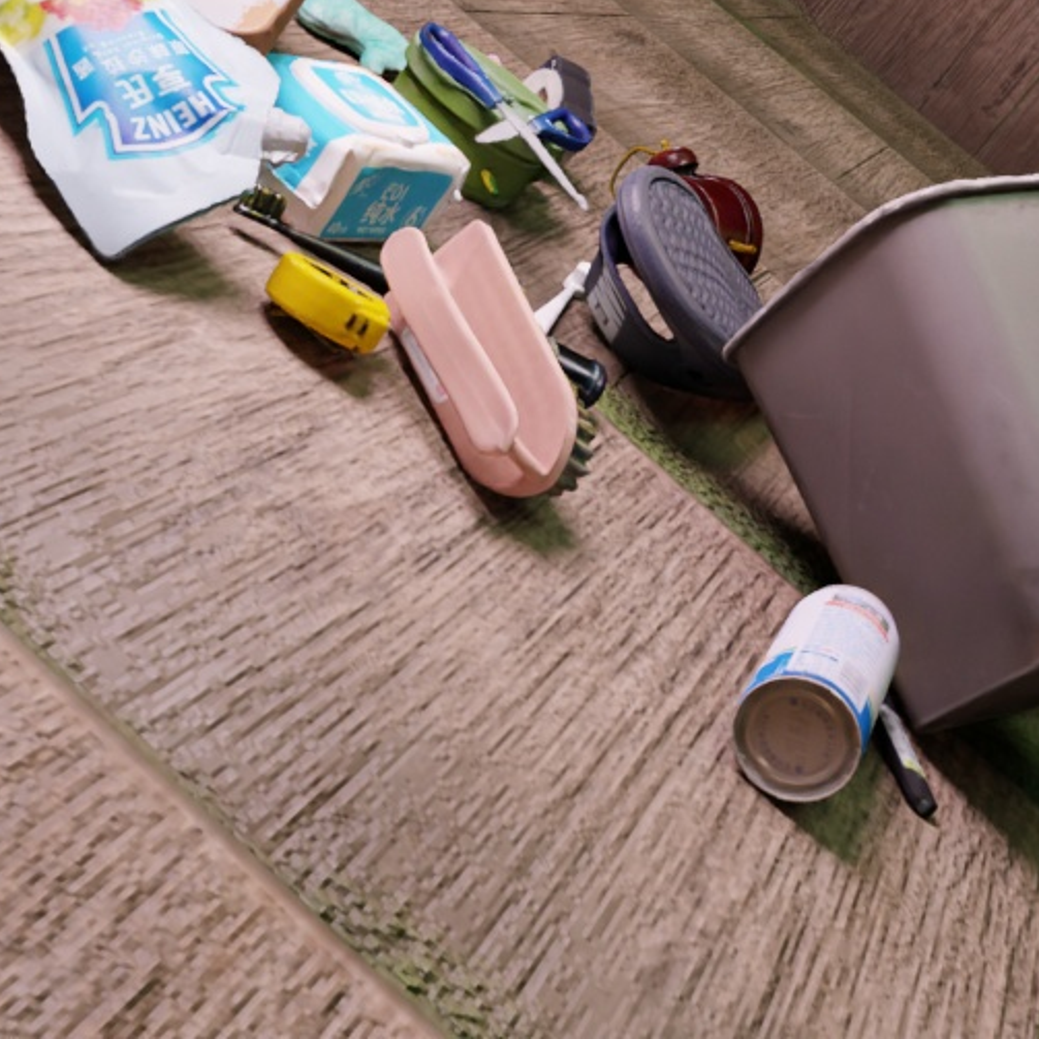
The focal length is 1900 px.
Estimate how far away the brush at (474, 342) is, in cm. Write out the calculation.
Edge pixels: (411, 227), (545, 496)
Actual size across the view ≈ 13.4 cm
Size in pixels = √((545 - 411)² + (496 - 227)²) = 301 px
Distance = focal length × actual size / size in pixels = 1900 × 13.4 / 301 = 84.6 cm
